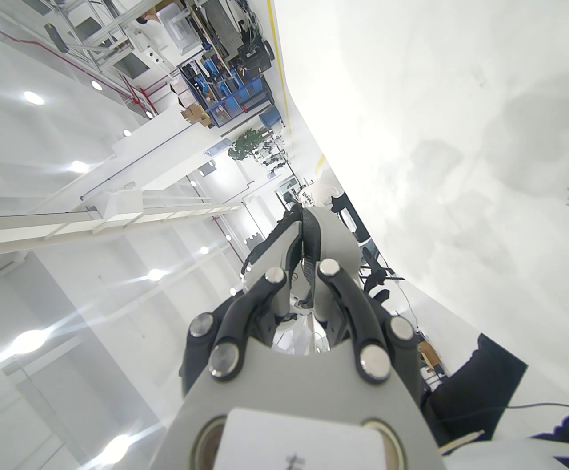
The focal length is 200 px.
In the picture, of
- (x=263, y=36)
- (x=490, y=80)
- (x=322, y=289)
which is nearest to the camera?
(x=322, y=289)

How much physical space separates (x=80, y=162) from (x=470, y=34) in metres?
6.152

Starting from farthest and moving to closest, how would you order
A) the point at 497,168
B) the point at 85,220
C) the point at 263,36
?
1. the point at 85,220
2. the point at 263,36
3. the point at 497,168

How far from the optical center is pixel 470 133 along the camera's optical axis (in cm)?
13.4

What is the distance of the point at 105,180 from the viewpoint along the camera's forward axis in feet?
14.258

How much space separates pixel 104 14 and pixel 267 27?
2529mm

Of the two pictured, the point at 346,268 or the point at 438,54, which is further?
the point at 438,54

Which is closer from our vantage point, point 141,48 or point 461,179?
point 461,179

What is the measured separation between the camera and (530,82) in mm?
93

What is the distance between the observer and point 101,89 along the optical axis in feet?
15.512

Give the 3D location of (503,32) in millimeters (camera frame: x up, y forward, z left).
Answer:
(88, 92, -95)

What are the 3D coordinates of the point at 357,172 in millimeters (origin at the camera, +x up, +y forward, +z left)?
(92, 387, -108)

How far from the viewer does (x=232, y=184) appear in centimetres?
663.4

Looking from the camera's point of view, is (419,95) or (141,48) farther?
(141,48)

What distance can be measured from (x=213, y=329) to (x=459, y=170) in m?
0.197

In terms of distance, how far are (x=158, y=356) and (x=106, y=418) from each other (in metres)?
0.975

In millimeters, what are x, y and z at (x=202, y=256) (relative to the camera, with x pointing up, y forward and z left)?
(-1062, 5713, 2883)

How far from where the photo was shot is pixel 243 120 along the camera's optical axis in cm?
468.1

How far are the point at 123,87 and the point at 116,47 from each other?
3.201 meters

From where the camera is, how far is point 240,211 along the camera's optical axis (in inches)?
271.15

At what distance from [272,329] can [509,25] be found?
172mm

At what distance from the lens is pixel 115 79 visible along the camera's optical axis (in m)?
5.148

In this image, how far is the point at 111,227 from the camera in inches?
170.65
